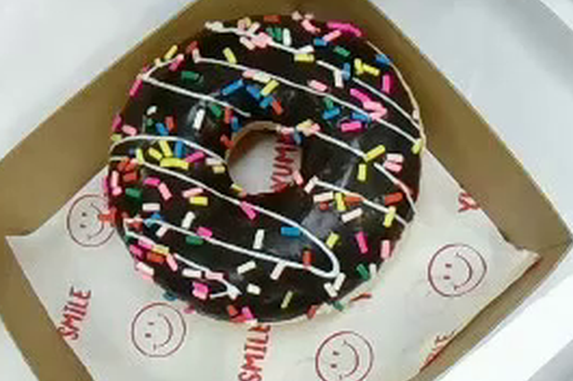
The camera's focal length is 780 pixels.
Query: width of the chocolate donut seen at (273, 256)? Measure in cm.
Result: Around 8.8 centimetres across.
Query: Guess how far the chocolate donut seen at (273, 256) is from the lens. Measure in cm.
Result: 20.7 centimetres.
